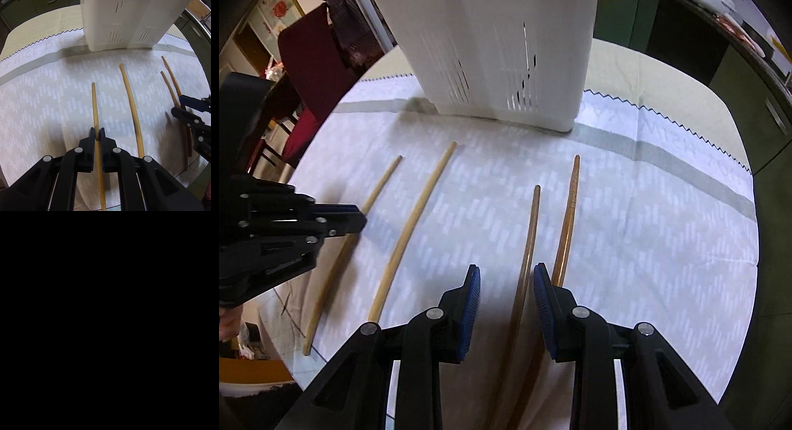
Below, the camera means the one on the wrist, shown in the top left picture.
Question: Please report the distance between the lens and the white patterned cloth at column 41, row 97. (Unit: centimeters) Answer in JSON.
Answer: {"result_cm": 13}

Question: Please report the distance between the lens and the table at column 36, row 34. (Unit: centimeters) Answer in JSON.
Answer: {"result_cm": 14}

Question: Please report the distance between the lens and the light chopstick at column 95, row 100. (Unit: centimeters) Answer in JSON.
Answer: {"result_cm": 13}

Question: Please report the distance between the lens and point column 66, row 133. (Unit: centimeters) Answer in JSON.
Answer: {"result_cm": 12}

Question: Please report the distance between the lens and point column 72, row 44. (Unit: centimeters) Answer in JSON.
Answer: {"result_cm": 15}

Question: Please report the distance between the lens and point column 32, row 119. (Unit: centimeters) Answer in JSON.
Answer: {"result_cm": 12}

